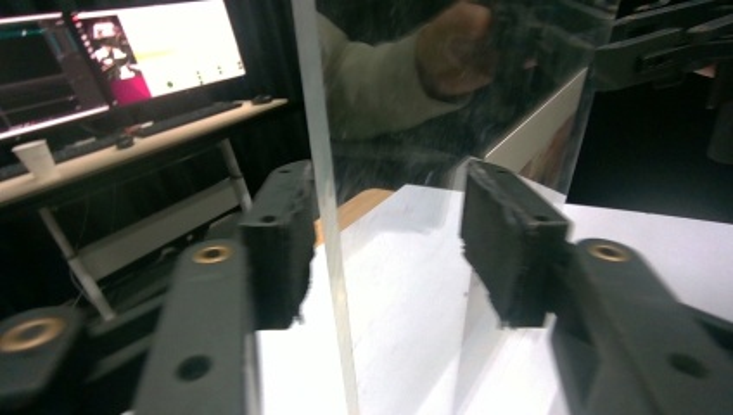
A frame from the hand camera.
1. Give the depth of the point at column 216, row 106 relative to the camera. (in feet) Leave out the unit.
5.3
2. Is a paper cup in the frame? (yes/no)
yes
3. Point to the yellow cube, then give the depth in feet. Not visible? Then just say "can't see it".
can't see it
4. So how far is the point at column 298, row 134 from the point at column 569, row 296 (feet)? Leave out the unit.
8.4
